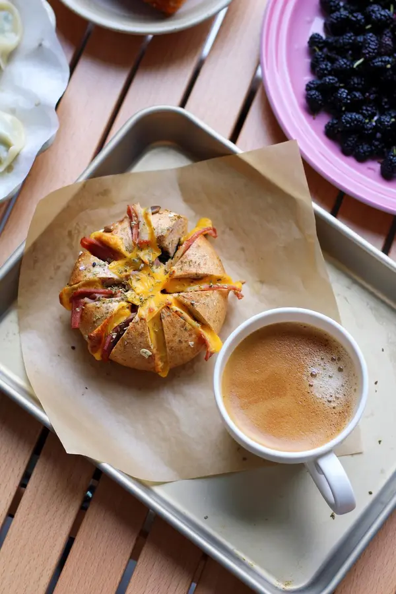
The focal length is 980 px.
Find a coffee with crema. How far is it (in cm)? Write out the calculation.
Location: (290, 387)
Endpoints: (223, 375), (355, 400)
Size in pixels = √((355 - 223)² + (400 - 375)²) = 134 px
True size ≈ 7.9 cm
Distance = focal length × true size / size in pixels = 980 × 7.9 / 134 = 57.8 cm
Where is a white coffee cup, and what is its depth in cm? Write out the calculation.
Location: (317, 456)
Endpoints: (269, 309), (340, 513)
Size in pixels = √((340 - 269)² + (513 - 309)²) = 216 px
True size ≈ 12.2 cm
Distance = focal length × true size / size in pixels = 980 × 12.2 / 216 = 55.4 cm
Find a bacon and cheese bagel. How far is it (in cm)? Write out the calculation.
Location: (149, 291)
Endpoints: (71, 312), (224, 271)
Size in pixels = √((224 - 71)² + (312 - 271)²) = 158 px
True size ≈ 9.7 cm
Distance = focal length × true size / size in pixels = 980 × 9.7 / 158 = 60.2 cm
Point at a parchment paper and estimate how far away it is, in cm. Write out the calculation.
Location: (183, 397)
Endpoints: (72, 453), (291, 141)
Size in pixels = √((291 - 72)² + (453 - 141)²) = 381 px
True size ≈ 24.0 cm
Distance = focal length × true size / size in pixels = 980 × 24.0 / 381 = 61.7 cm
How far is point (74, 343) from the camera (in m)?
0.613
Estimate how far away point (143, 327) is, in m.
0.586
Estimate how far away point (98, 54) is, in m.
0.664
